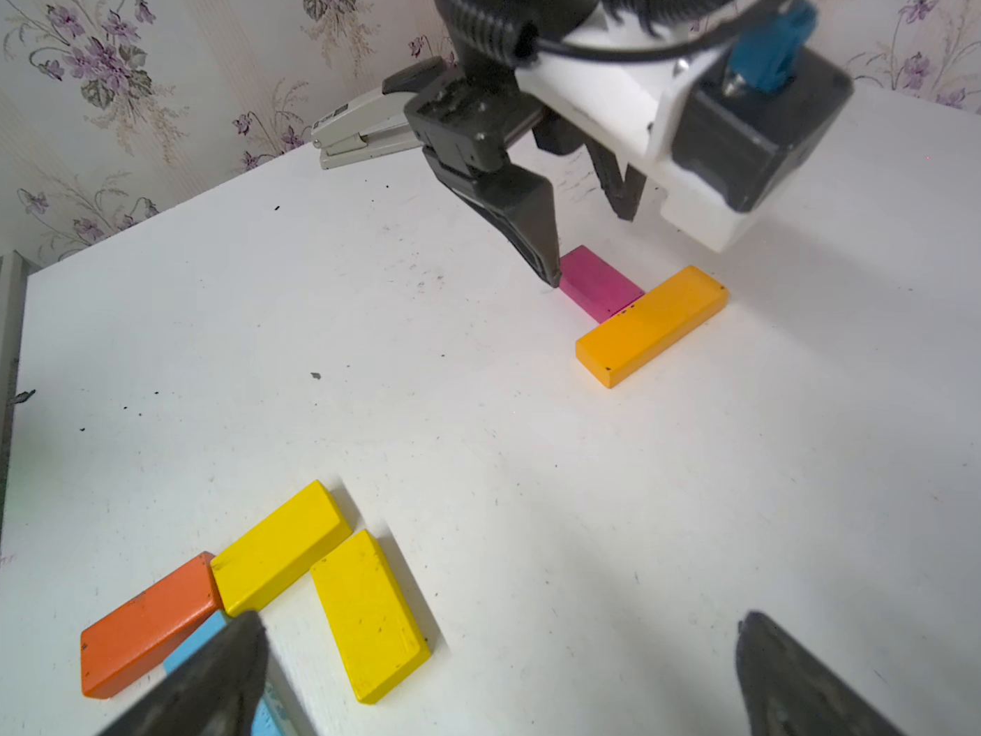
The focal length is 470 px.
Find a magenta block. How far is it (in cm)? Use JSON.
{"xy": [596, 286], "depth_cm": 29.7}
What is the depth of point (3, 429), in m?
0.331
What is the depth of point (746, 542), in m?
0.207
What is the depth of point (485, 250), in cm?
35.5
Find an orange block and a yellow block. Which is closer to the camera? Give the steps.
Orange block: at (140, 632), depth ≈ 21.5 cm
Yellow block: at (382, 644), depth ≈ 19.4 cm
Depths: 19.4 < 21.5
Closer to the camera: yellow block
